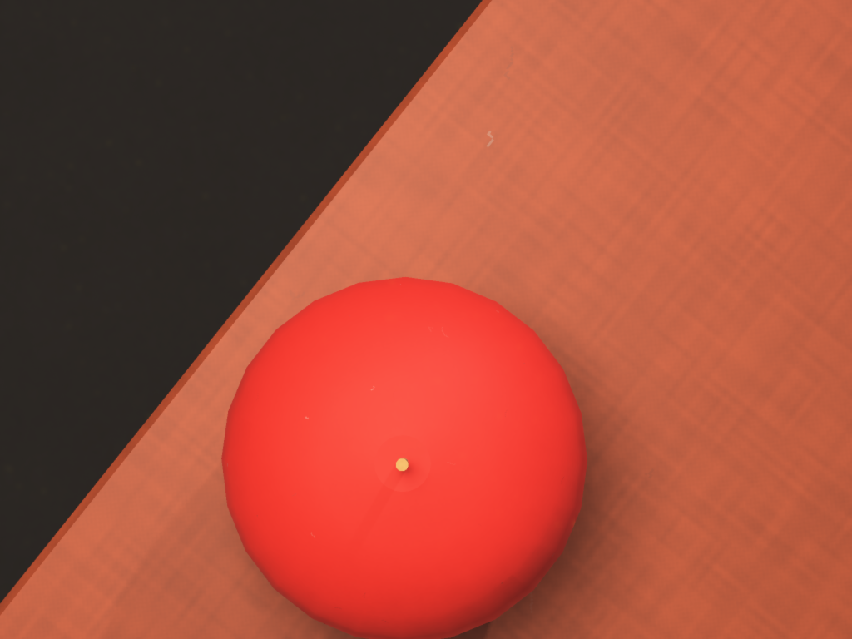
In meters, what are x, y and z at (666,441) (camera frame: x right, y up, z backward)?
(0.058, -0.029, -0.522)

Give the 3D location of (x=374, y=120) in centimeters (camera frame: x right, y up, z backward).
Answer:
(-3.2, 12.4, -135.1)

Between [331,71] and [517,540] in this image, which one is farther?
[331,71]

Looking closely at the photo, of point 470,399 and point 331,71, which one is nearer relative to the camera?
point 470,399

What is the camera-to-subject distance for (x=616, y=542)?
522 mm

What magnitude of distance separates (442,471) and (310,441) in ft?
0.093

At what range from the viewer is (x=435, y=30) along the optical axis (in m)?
1.353

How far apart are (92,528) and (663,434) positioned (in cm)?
13.9

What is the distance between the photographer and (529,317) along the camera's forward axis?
20.62 inches

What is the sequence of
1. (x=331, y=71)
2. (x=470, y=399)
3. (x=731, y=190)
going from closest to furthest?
(x=470, y=399) → (x=731, y=190) → (x=331, y=71)

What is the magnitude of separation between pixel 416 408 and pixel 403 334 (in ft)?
0.056

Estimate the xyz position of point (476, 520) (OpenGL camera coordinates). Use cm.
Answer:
(1.0, -4.2, -45.1)

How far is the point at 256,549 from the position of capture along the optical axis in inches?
18.43

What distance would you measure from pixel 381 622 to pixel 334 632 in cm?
5.9

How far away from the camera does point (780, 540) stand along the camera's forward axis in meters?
0.522

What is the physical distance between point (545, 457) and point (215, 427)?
0.326 ft

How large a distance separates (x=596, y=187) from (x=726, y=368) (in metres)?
0.054

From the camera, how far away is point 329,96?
1.351 meters

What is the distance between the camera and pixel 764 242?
0.524 meters

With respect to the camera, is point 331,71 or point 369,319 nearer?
point 369,319

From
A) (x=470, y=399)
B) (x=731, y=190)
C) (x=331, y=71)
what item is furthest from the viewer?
(x=331, y=71)

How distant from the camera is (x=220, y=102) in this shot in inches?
53.20

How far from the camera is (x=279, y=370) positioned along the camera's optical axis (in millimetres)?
462
